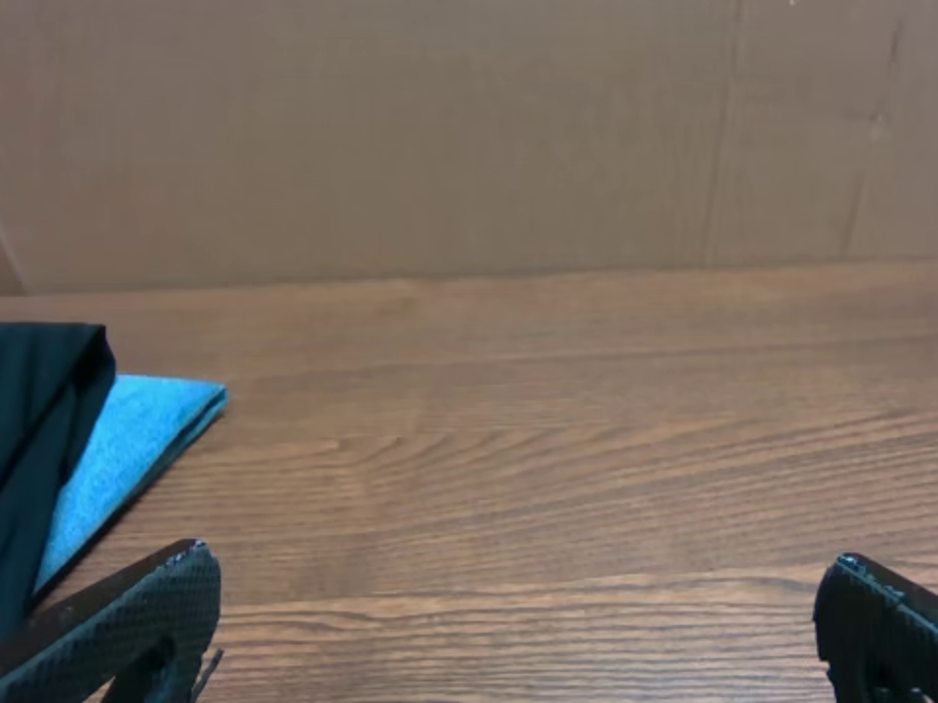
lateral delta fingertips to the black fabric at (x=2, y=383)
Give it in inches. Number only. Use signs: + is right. -10.7
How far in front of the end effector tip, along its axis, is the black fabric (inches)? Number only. 8.5
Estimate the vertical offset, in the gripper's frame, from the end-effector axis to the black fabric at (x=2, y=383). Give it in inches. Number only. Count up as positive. -3.4
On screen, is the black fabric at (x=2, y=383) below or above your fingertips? above
